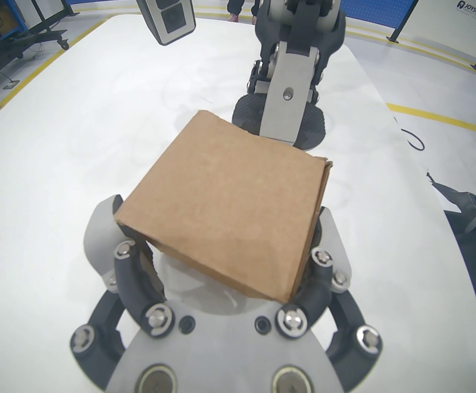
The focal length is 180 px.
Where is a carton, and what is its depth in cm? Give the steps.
Position in the image: (227, 209)
Edge pixels: (148, 171), (312, 237)
Apparent size = sqrt((312 - 148)^2 + (237 - 171)^2) = 177 px
Actual size ≈ 8.7 cm
Depth = focal length * actual size / apparent size = 180 * 8.7 / 177 = 8.8 cm
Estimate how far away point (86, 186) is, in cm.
17.3
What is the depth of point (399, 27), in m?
1.976
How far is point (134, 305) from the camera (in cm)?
6.2
